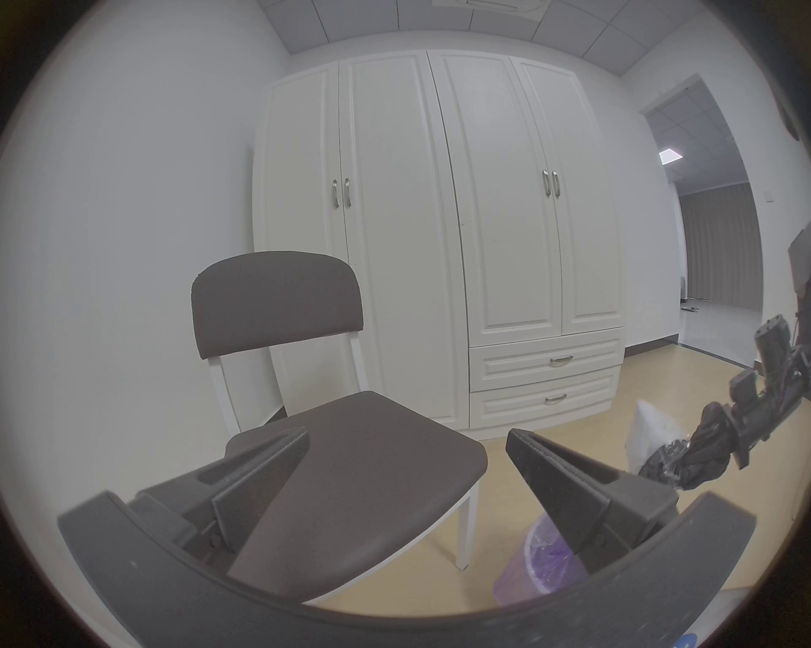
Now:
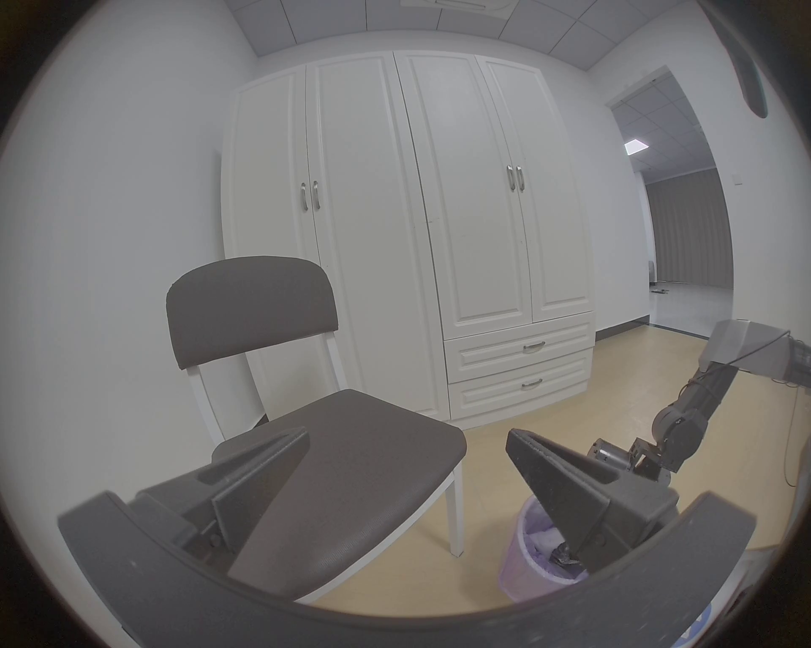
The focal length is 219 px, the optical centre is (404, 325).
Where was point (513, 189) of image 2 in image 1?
[549, 194]
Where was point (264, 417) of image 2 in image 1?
[278, 413]
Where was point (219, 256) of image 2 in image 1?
[247, 250]
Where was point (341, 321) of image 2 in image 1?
[366, 321]
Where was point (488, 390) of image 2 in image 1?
[510, 401]
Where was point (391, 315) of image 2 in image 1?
[417, 318]
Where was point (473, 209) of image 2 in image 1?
[507, 214]
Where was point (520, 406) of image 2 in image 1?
[541, 421]
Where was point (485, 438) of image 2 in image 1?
[501, 450]
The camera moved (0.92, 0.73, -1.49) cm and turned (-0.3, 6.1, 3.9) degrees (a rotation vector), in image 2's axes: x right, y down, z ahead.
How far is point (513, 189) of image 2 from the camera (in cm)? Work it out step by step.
In image 1: (549, 194)
Lens distortion: too large to triangulate
Estimated depth ~ 73.3 cm
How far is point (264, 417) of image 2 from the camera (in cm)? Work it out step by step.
In image 1: (278, 413)
Lens distortion: too large to triangulate
Estimated depth ~ 102.2 cm
